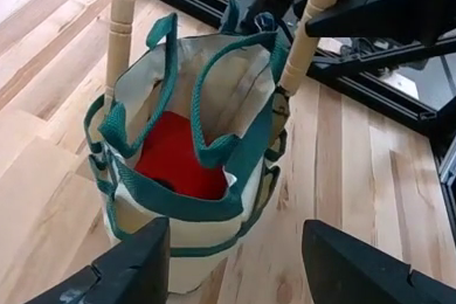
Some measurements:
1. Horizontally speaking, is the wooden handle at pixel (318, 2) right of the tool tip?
Yes
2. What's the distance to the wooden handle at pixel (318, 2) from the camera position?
242 mm
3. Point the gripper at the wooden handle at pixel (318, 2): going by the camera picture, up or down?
Up
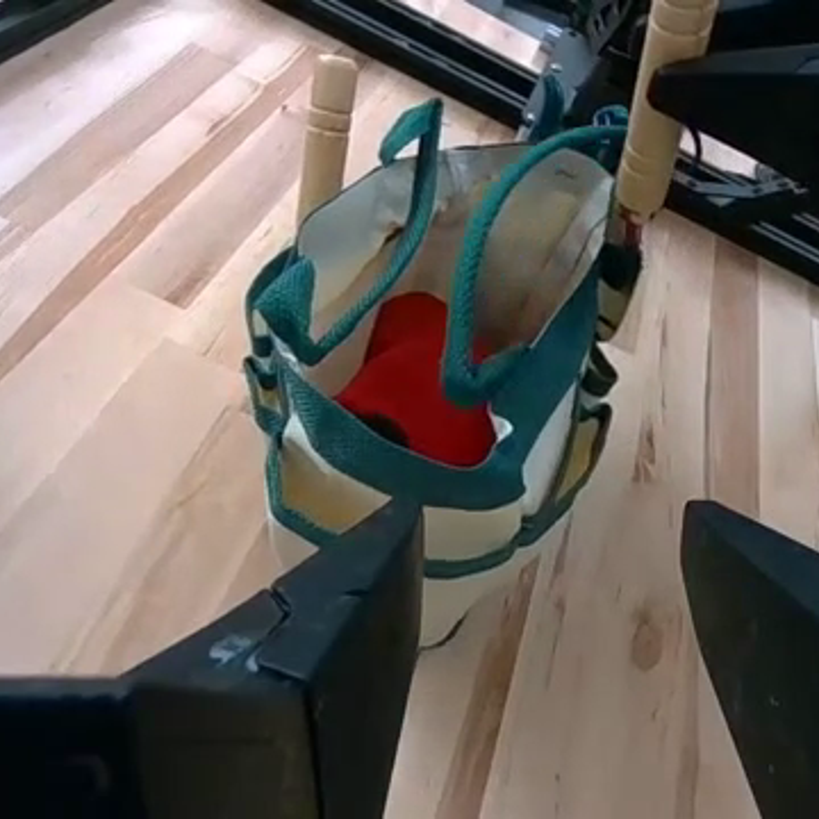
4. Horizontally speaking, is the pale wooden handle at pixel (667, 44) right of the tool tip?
Yes
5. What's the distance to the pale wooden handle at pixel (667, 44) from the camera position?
201 mm
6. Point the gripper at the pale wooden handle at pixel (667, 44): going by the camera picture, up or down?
Up
